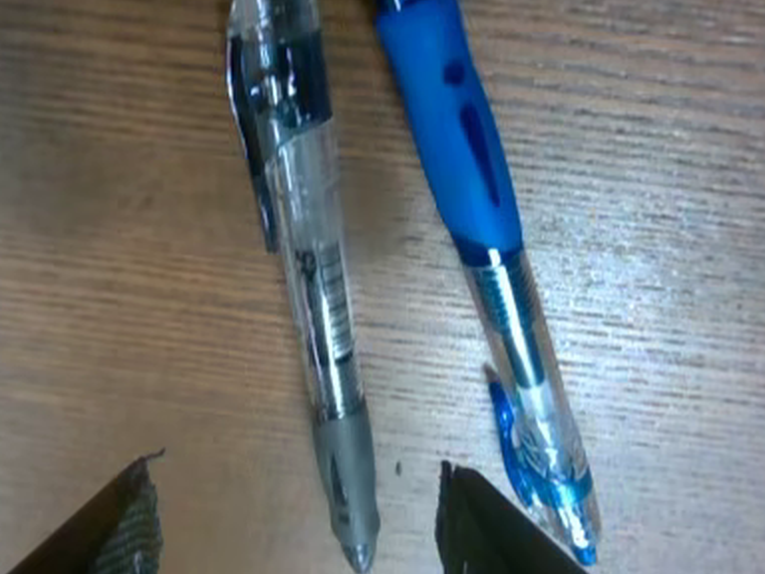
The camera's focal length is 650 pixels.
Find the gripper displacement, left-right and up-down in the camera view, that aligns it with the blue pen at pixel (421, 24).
Right by 0.6 in, up by 2.5 in
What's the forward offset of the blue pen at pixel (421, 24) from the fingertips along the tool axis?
0.7 in
